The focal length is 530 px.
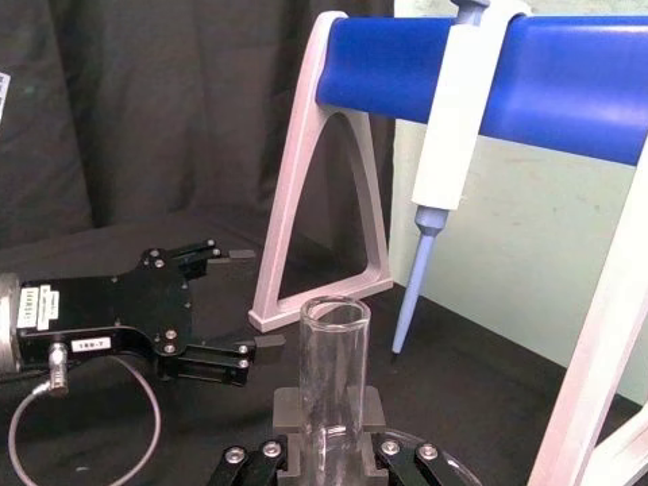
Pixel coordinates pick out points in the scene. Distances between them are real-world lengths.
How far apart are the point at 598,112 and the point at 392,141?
0.600 meters

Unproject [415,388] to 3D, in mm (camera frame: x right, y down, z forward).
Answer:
(73, 117, 437)

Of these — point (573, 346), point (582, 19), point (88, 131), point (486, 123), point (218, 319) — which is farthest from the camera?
point (573, 346)

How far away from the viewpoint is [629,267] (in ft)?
0.833

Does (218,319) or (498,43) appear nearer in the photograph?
(498,43)

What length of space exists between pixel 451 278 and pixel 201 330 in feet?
1.782

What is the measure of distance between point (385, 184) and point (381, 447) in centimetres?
77.6

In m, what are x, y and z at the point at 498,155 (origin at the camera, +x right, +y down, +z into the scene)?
(0.253, -0.127, 0.791)

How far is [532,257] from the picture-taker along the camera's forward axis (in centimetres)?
79.6

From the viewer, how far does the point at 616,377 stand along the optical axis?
267 mm

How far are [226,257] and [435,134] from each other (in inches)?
6.36

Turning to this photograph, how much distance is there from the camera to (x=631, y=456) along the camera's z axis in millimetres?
360

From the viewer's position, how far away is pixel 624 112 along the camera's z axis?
26.4 cm

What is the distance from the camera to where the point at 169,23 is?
676mm

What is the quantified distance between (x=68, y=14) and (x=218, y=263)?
0.437 metres

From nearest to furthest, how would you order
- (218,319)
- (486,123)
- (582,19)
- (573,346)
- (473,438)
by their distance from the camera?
(582,19) → (486,123) → (473,438) → (218,319) → (573,346)

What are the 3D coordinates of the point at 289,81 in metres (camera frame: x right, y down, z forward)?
(-0.052, -0.241, 0.791)

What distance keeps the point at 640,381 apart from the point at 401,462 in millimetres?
718

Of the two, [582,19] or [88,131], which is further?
[88,131]

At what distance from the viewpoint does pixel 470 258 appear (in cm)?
88.2

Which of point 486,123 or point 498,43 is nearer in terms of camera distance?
point 498,43

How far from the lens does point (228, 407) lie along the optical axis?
15.83 inches

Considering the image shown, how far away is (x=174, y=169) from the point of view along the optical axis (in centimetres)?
75.7
